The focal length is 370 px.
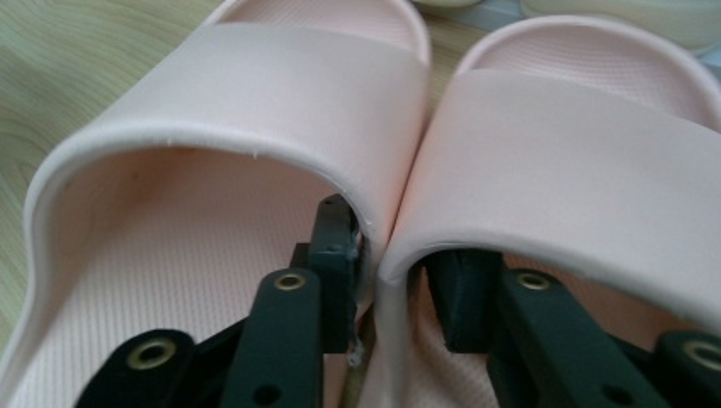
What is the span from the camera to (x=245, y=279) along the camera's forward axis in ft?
0.50

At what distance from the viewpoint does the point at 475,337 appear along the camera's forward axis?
0.08 meters

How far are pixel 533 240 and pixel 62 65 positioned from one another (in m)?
0.30

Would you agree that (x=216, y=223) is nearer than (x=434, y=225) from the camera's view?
No

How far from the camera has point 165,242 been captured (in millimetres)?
145

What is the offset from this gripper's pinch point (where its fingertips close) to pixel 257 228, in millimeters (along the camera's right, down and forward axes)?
(-55, 5, 53)

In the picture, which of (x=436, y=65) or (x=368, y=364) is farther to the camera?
(x=436, y=65)

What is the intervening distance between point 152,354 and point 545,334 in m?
0.06

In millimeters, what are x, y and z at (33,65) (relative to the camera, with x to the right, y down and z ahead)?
(-217, -92, 244)

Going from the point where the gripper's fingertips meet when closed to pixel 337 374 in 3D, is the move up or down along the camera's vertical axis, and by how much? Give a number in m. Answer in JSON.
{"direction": "down", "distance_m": 0.045}

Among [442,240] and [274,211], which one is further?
[274,211]

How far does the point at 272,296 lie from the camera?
6.5 cm

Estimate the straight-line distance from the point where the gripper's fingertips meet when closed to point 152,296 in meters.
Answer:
0.09

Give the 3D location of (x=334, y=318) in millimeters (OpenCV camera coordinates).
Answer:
(-5, 24, 77)

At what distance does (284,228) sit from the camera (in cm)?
16.4

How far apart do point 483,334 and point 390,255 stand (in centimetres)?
2.6

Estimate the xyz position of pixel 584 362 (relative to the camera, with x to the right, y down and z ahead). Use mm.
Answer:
(29, 21, 48)

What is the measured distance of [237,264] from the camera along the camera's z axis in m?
0.16

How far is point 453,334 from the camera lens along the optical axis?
0.08m

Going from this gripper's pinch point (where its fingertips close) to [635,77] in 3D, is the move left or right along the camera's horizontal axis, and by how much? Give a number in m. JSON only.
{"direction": "right", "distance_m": 0.090}

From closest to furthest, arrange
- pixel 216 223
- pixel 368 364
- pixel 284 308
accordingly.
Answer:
pixel 284 308
pixel 368 364
pixel 216 223

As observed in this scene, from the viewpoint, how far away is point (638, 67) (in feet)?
0.43

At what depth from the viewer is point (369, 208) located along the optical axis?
0.09m

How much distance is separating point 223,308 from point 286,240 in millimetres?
38

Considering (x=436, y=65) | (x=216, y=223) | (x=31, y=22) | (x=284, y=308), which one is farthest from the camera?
(x=31, y=22)

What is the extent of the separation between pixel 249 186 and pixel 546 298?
0.457ft

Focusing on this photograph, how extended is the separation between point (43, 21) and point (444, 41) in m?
0.29
